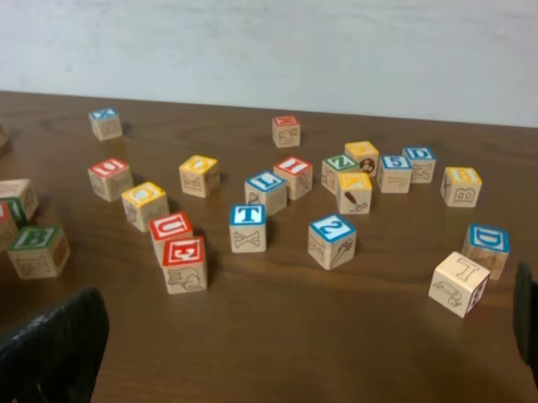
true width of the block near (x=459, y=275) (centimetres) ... 3.7
